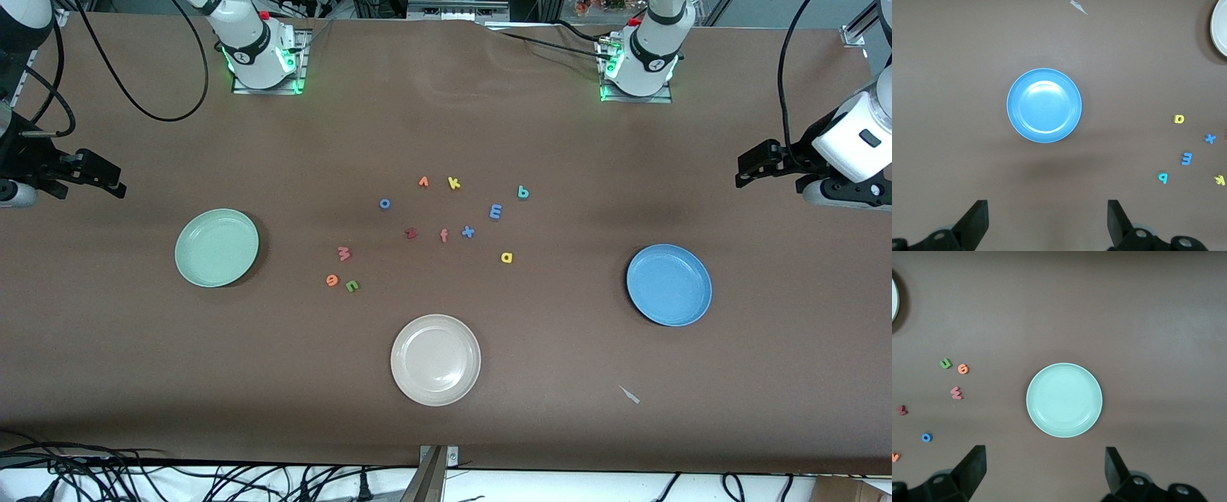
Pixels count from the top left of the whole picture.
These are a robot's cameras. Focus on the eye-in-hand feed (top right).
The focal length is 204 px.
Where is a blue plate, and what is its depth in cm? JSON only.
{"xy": [1044, 105], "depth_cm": 55.3}
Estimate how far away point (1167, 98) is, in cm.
56.3
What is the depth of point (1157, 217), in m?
0.62
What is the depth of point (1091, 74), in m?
0.55
